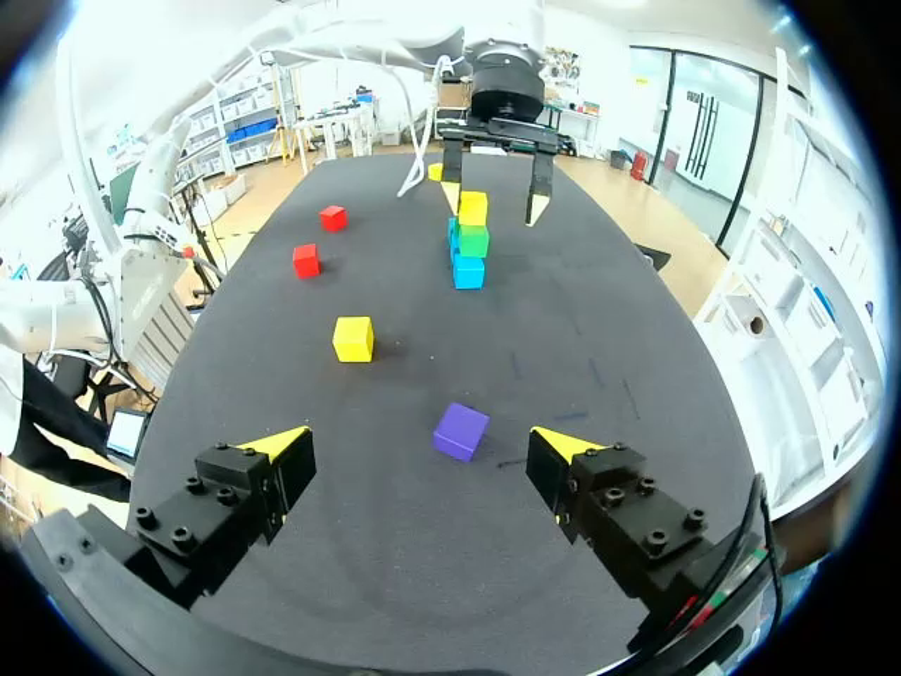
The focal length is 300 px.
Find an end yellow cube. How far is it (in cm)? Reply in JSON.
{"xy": [355, 338], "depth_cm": 24.9}
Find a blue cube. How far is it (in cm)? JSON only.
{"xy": [468, 268], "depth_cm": 31.9}
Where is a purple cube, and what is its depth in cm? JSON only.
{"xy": [461, 428], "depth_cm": 19.3}
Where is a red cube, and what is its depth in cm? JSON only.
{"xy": [332, 217], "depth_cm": 41.6}
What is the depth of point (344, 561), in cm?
15.1
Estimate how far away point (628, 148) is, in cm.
326.9
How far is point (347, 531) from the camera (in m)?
0.17
